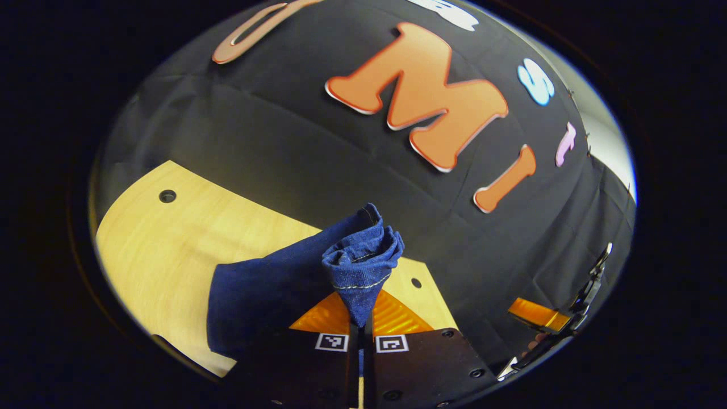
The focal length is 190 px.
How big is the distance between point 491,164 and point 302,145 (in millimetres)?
497

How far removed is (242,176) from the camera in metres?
0.427

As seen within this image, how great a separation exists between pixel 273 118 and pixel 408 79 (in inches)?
11.92

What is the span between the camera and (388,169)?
1.426 feet

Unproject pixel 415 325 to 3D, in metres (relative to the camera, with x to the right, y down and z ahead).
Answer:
(0.027, 0.071, 0.076)

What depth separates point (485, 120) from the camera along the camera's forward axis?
0.320m

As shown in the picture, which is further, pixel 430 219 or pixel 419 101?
pixel 430 219

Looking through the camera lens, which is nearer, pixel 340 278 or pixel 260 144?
pixel 340 278

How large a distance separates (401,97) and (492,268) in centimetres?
71.0

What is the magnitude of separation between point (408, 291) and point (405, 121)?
1.745 feet

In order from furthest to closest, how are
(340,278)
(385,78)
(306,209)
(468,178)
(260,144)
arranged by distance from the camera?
(306,209), (468,178), (260,144), (385,78), (340,278)

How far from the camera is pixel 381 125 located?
35.1 centimetres

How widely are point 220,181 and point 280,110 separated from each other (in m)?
0.326

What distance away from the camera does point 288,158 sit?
0.401 metres

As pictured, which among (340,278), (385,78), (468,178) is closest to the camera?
(340,278)

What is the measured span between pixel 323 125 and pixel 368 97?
0.118 meters

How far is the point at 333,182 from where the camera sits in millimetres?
456

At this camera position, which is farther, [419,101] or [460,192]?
[460,192]

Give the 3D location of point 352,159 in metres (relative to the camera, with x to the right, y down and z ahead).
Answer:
(-0.028, -0.131, 0.413)

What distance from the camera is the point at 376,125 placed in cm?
35.1

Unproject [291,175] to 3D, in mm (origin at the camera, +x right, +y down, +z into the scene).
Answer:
(-190, -98, 438)

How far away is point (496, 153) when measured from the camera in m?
0.381

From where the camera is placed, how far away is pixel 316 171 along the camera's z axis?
0.431 meters
